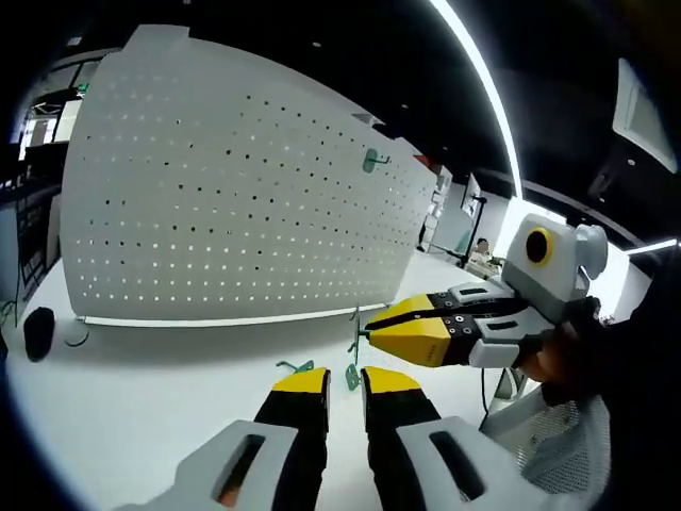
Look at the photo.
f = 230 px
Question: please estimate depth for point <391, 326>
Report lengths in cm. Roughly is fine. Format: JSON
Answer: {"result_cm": 13}

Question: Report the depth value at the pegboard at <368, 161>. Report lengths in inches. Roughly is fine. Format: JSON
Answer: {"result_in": 14}

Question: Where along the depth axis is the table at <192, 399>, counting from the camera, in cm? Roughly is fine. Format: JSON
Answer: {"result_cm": 17}

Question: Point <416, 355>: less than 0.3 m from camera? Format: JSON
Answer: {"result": true}

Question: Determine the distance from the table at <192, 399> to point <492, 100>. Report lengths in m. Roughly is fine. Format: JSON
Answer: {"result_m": 2.94}

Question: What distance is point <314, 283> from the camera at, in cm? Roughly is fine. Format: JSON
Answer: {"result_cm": 40}

